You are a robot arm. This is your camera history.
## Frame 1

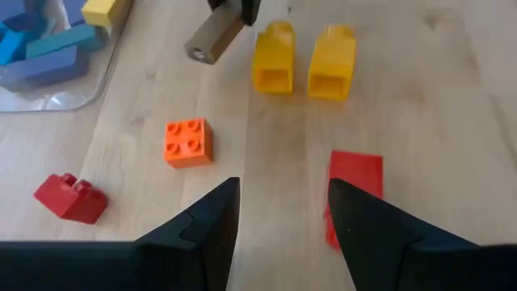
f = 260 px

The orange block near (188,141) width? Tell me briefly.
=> The orange block near (188,141): about 36 millimeters.
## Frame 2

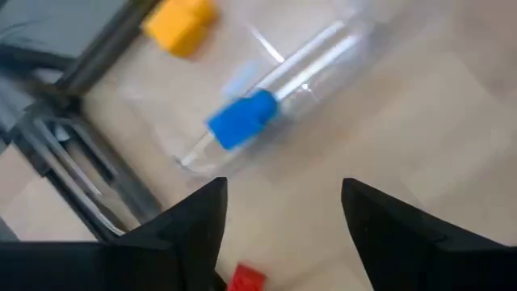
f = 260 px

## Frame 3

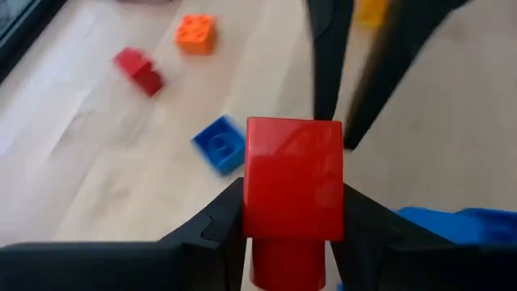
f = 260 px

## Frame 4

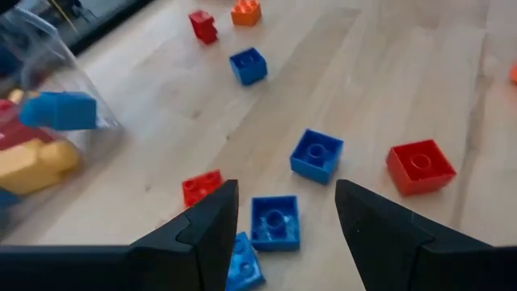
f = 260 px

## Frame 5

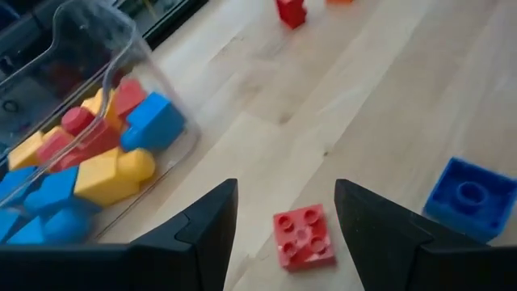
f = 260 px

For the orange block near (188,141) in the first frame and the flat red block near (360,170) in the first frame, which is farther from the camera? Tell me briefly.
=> The orange block.
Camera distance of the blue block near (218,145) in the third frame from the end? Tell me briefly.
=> Around 193 millimeters.
